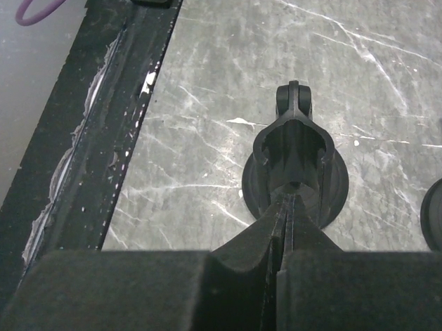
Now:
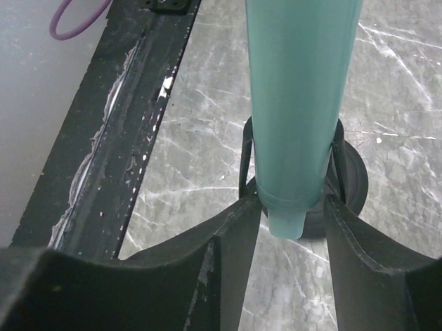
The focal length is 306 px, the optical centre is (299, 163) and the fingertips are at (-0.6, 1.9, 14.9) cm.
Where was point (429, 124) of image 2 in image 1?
[404, 129]
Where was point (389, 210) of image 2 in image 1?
[364, 210]
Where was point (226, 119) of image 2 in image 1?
[209, 117]
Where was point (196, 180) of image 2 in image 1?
[179, 177]
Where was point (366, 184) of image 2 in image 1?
[347, 185]
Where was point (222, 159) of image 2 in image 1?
[205, 157]
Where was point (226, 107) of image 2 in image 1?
[210, 106]
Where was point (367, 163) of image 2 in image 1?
[346, 164]
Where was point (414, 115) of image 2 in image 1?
[391, 120]
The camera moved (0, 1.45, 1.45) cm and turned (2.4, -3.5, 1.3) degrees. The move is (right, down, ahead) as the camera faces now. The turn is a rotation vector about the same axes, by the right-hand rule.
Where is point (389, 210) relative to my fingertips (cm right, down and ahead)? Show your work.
Match in image 1: (364, 210)
Lens distortion: small
Corrected for the turn = (364, 210) rotated by (-2.4, 3.5, -1.3) degrees = (386, 222)
Shift in y = 222 - 210 = 12 px
Pixels from centre = 222 - 163 = 59 px
Depth = (focal length × move down - pixels from centre × move ahead) / shift = (306 × 1.45 - 59 × 1.45) / 12 = (443.7 - 85.55) / 12 = 358.15 / 12 = 29.8 cm
Right of the camera = (x - centre x) × depth / focal length = (389 - 299) × 29.8 / 306 = 8.8 cm
Down from the camera = (y - centre y) × depth / focal length = (210 - 163) × 29.8 / 306 = 4.6 cm
Offset = (right, down, depth) - fingertips = (8.8, 4.6, 29.8) - (-0.6, 1.9, 14.9) = (9.4, 2.7, 14.9) cm
Between the fingers? no
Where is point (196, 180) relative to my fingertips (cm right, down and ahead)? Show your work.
Match in image 1: (179, 177)
Lens distortion: small
Corrected for the turn = (179, 177) rotated by (-2.4, 3.5, -1.3) degrees = (200, 192)
Shift in y = 192 - 180 = 12 px
Pixels from centre = 192 - 163 = 29 px
Depth = (focal length × move down - pixels from centre × move ahead) / shift = (306 × 1.45 - 29 × 1.45) / 12 = (443.7 - 42.05) / 12 = 401.65 / 12 = 33.5 cm
Right of the camera = (x - centre x) × depth / focal length = (196 - 299) × 33.5 / 306 = -11.3 cm
Down from the camera = (y - centre y) × depth / focal length = (180 - 163) × 33.5 / 306 = 1.9 cm
Offset = (right, down, depth) - fingertips = (-11.3, 1.9, 33.5) - (-0.6, 1.9, 14.9) = (-10.7, 0.0, 18.6) cm
Between the fingers? no
